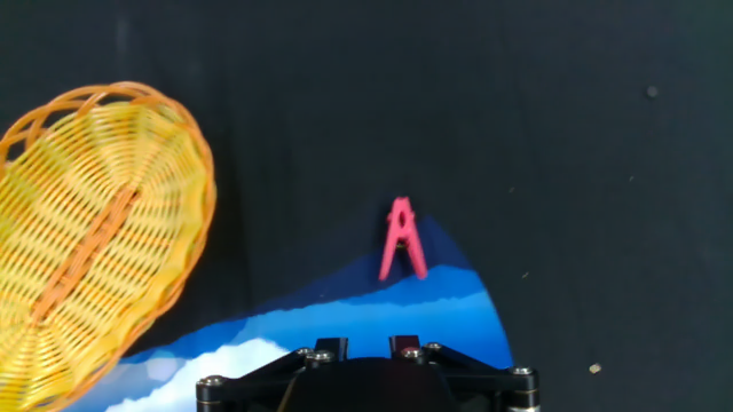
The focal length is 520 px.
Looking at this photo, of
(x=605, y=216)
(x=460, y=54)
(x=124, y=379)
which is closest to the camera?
(x=124, y=379)

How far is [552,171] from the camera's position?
0.380 m

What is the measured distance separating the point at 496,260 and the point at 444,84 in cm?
13.8

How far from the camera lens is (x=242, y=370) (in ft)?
1.083

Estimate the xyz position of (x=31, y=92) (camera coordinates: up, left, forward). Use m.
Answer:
(0.086, 0.242, 0.369)

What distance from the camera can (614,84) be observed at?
1.320 ft

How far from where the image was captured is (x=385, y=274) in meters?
0.350

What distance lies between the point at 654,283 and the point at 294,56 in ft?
1.004

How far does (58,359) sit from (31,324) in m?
0.029

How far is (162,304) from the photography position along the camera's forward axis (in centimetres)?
30.2

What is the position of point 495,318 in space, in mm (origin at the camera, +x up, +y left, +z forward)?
(-71, -84, 349)

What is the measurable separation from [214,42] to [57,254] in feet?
0.604

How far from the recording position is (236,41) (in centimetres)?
39.0

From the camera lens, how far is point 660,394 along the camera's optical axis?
1.124ft

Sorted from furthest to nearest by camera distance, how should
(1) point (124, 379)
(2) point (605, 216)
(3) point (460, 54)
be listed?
(3) point (460, 54)
(2) point (605, 216)
(1) point (124, 379)

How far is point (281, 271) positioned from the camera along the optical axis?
0.348 metres

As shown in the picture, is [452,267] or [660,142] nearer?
[452,267]

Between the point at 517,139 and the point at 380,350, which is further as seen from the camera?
the point at 517,139

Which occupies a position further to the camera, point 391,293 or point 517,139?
point 517,139

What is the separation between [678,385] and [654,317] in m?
0.046

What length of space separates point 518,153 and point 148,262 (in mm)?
267

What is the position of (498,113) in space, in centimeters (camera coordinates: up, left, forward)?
(7.5, -9.6, 38.9)

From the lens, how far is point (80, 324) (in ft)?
1.062
